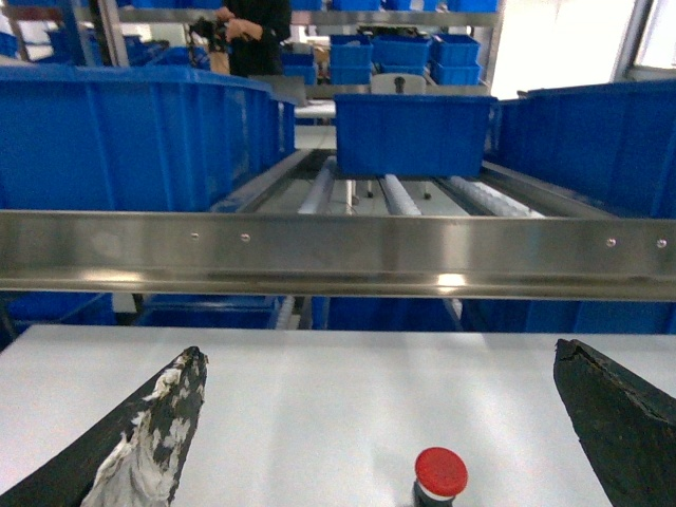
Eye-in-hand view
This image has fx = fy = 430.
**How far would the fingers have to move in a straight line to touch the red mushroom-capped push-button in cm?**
25.3

